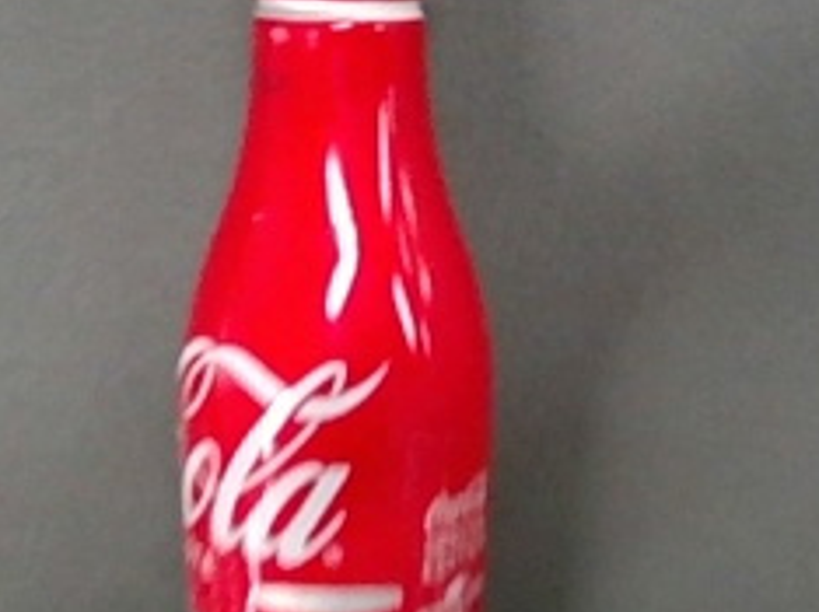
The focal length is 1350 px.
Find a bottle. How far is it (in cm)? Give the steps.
Position in the image: (337, 547)
Endpoints: (181, 458), (493, 449)
Size in pixels = sqrt((493 - 181)**2 + (458 - 449)**2) = 312 px
Real size ~ 4.6 cm
Distance from the camera = focal length * real size / size in pixels = 1350 * 4.6 / 312 = 19.9 cm
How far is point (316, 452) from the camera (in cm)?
18.6
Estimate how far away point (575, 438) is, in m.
0.24
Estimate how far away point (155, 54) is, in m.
0.23
